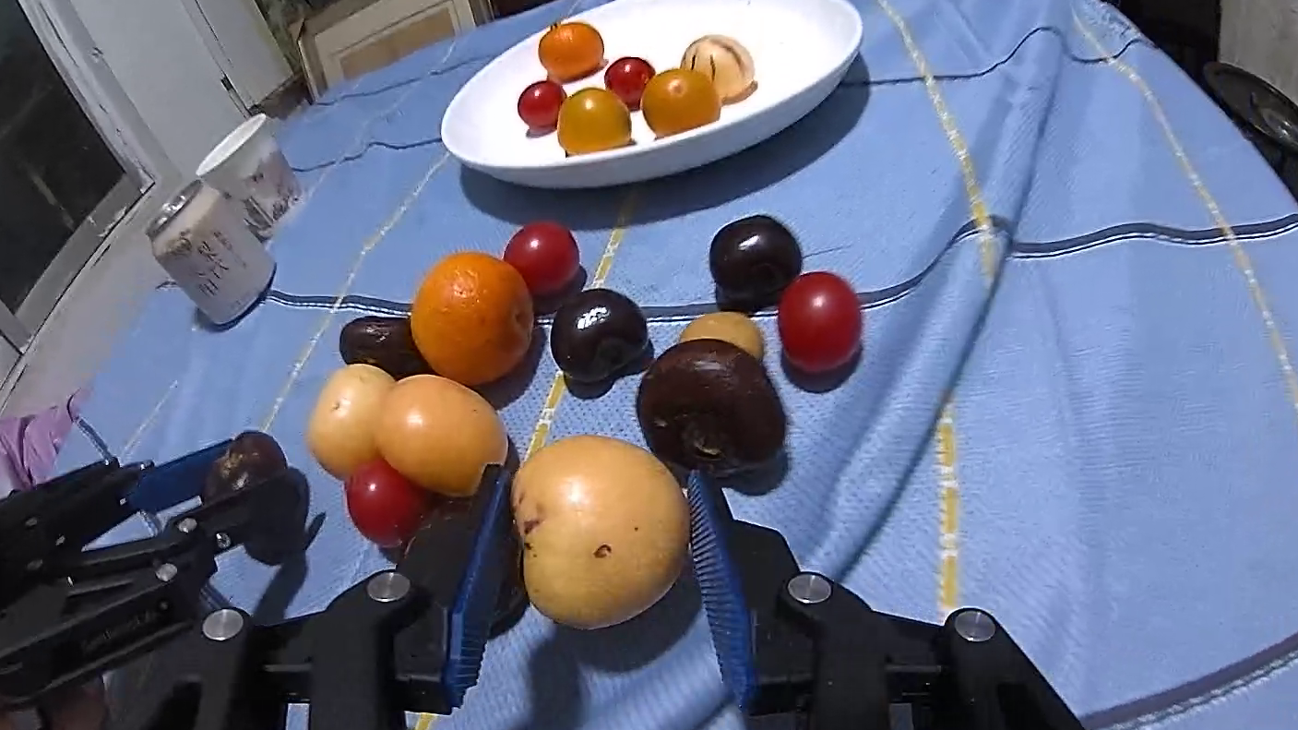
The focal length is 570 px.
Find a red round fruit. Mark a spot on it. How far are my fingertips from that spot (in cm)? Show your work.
Where the fingertips would meet: pixel (606, 494), depth ≈ 12.9 cm
Red round fruit: pixel (820, 322), depth ≈ 15.5 cm
Forward = object depth - fingertip depth = 15.5 - 12.9 = 2.6 cm
Right of the fingertips ≈ 6.2 cm
Down from the fingertips ≈ -4.1 cm
Distance = sqrt(forward^2 + right^2 + down^2) = sqrt(2.6^2 + 6.2^2 + (-4.1)^2) = 7.9 cm
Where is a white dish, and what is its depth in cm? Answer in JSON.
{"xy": [805, 35], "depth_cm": 30.0}
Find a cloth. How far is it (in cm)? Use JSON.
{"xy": [1071, 435], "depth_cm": 12.1}
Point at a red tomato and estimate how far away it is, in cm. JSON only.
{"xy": [385, 501], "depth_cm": 16.3}
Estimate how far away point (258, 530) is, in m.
0.166
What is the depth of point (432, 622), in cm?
7.1
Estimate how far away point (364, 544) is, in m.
0.183
